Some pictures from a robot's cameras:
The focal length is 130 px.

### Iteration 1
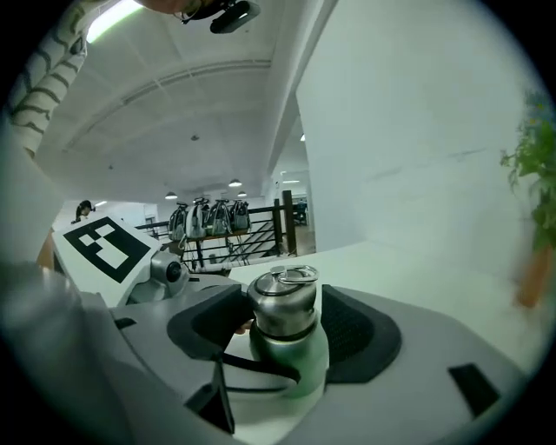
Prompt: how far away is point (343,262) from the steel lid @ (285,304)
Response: approximately 39.4 centimeters

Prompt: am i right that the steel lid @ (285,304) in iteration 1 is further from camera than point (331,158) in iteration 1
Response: no


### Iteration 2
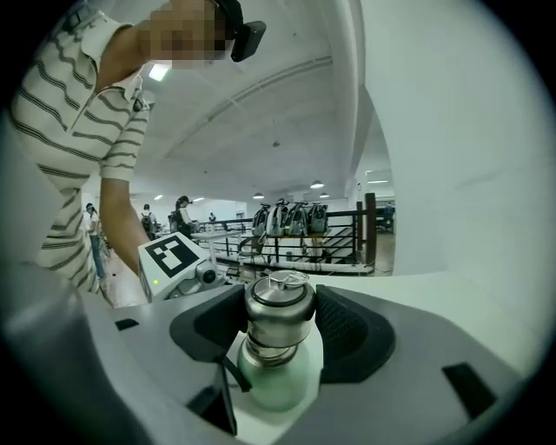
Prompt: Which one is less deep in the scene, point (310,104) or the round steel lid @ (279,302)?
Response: the round steel lid @ (279,302)

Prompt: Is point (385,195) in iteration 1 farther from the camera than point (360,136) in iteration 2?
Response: no

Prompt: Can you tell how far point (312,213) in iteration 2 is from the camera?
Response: approximately 192.4 centimeters

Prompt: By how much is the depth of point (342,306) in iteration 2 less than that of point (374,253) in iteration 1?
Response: 34.4 centimeters

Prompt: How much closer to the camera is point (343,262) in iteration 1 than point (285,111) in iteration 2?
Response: 218.7 centimeters

